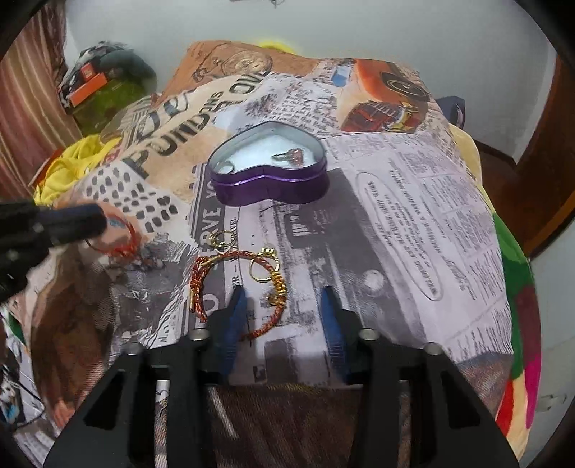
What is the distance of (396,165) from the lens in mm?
197

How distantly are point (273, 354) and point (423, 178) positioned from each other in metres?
0.207

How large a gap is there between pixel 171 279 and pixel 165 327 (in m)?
0.036

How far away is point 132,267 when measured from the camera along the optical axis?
0.132 meters

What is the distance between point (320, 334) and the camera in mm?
113

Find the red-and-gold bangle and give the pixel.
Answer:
(234, 284)

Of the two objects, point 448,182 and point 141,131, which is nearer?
point 448,182

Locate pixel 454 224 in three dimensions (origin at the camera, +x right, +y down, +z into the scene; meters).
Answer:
(0.154, -0.012, 0.153)

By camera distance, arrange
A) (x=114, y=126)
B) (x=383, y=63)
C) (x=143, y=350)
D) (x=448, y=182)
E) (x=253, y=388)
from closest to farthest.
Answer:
(x=143, y=350), (x=253, y=388), (x=448, y=182), (x=383, y=63), (x=114, y=126)

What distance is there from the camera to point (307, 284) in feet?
0.437

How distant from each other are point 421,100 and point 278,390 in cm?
61.4

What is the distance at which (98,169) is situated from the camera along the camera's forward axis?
0.173 m

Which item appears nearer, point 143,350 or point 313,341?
point 143,350

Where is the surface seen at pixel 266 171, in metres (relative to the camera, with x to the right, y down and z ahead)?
(-0.011, -0.052, 0.167)

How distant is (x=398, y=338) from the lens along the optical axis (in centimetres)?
10.2

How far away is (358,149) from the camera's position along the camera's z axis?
217 mm

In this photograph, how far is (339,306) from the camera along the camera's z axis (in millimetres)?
97
